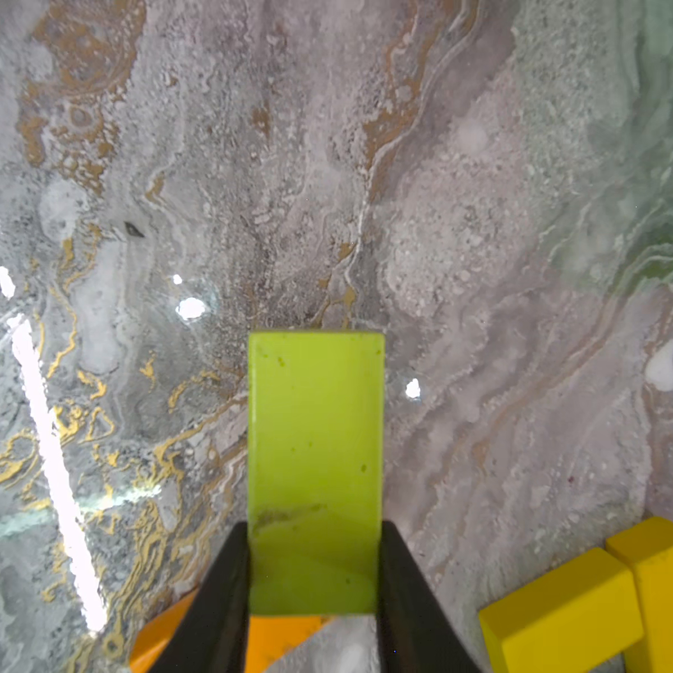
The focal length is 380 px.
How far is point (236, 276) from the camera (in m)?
0.123
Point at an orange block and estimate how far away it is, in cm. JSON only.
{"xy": [277, 634], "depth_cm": 12.1}
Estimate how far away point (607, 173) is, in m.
0.148
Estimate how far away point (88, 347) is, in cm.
11.6
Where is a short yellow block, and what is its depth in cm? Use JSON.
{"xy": [569, 620], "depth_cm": 14.4}
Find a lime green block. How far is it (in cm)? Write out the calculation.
Pixel: (315, 372)
Opposite edges: (248, 473), (381, 473)
Size in pixels = 381 − 248 = 133 px
Physical size ≈ 2.9 cm
Depth = focal length × physical size / size in pixels = 380 × 2.9 / 133 = 8.3 cm
